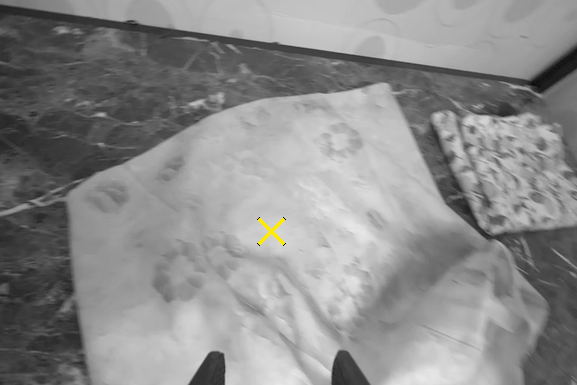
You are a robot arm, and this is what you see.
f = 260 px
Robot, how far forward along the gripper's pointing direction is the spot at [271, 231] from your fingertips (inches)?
6.5 inches.

